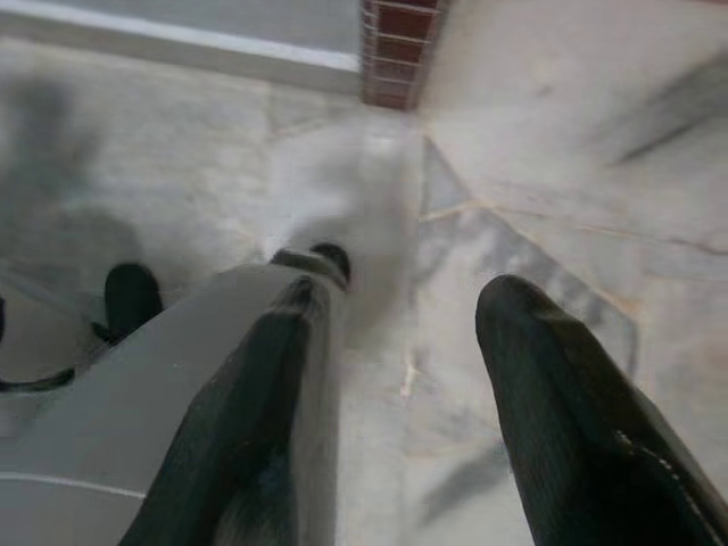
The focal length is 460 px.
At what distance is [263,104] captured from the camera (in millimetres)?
627

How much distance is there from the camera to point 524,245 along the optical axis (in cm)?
64.4

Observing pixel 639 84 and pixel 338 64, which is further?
pixel 639 84

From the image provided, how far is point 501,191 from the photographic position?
637mm

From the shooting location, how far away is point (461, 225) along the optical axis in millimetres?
641

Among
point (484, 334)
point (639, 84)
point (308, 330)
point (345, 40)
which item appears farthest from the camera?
point (639, 84)

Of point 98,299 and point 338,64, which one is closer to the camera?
point 338,64

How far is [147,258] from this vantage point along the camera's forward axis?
2.113 ft

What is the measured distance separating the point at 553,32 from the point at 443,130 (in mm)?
194

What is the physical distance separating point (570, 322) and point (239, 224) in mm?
605

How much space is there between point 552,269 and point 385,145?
291 mm

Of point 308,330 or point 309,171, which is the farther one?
point 309,171

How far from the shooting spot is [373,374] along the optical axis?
2.145ft

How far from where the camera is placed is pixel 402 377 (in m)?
0.654

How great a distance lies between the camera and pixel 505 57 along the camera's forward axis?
61.7 centimetres

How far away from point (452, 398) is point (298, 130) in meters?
0.432

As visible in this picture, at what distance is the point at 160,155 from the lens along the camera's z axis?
0.634m

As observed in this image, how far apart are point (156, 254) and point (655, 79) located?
725 mm

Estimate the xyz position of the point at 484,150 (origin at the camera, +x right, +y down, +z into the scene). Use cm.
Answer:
(16.6, -16.3, 63.1)

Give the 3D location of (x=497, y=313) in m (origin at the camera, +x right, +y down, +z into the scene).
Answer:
(0.026, 0.009, 0.091)

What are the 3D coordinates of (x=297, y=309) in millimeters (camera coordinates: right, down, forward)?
(-11, 7, 81)

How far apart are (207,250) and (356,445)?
1.141 feet

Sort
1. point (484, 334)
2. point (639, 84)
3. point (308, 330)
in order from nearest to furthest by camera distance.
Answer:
point (308, 330)
point (484, 334)
point (639, 84)
